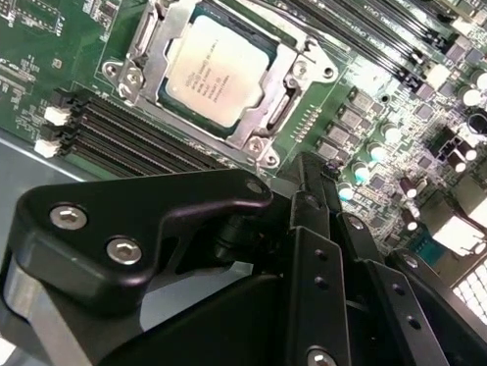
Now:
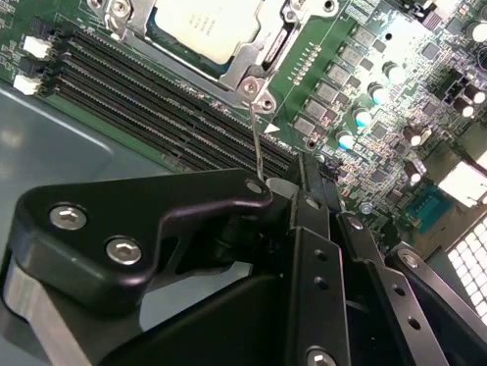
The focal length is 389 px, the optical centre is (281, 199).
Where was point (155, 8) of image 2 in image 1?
[166, 78]
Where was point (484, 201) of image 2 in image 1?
[476, 251]
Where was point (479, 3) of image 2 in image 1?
[469, 69]
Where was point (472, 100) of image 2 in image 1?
[465, 157]
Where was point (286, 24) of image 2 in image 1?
[288, 90]
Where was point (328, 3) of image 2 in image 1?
[328, 70]
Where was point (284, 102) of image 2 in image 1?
[287, 157]
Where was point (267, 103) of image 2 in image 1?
[271, 158]
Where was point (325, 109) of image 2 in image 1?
hidden
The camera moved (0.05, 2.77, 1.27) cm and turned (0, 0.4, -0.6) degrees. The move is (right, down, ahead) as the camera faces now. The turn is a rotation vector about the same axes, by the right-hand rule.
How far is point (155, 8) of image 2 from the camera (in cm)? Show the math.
In image 1: (166, 78)
Lens distortion: small
Without the rotation = (166, 78) rotated by (0, -0.4, 0.6) degrees = (164, 77)
Disparity in y = 77 - 8 = 69 px
Pixels from centre = 77 - 199 = -122 px
Depth = (focal length * move down - pixels from centre * move ahead) / disparity = (389 * 2.77 - (-122) * 1.27) / 69 = (1077.53 - (-154.94)) / 69 = 1232.47 / 69 = 17.9 cm
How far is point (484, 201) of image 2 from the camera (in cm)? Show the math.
In image 1: (476, 251)
Lens distortion: small
Without the rotation = (476, 251) rotated by (0, -0.4, 0.6) degrees = (472, 253)
Disparity in y = 253 - 201 = 52 px
Pixels from centre = 253 - 199 = 54 px
Depth = (focal length * move down - pixels from centre * move ahead) / disparity = (389 * 2.77 - 54 * 1.27) / 52 = (1077.53 - 68.58) / 52 = 1008.95 / 52 = 19.4 cm
